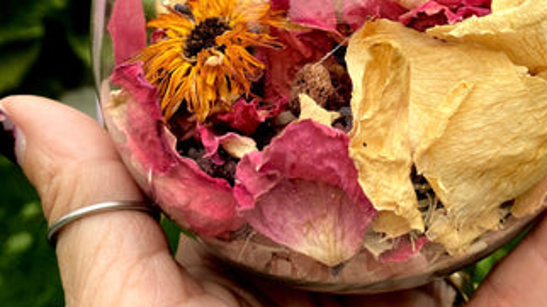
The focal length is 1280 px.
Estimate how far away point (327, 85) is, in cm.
18.5
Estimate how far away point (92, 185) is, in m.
0.218
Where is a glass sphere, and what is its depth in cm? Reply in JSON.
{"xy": [354, 34], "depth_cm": 18.4}
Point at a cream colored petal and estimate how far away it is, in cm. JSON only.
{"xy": [456, 129], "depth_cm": 18.1}
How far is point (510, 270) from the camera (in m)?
0.230
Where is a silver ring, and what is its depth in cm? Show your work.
Location: (99, 211)
Endpoints: (48, 228), (155, 206)
Apparent size = sqrt((155 - 48)**2 + (228 - 206)**2) = 109 px
True size ~ 1.9 cm
Depth = focal length * true size / apparent size = 1280 * 1.9 / 109 = 22.3 cm
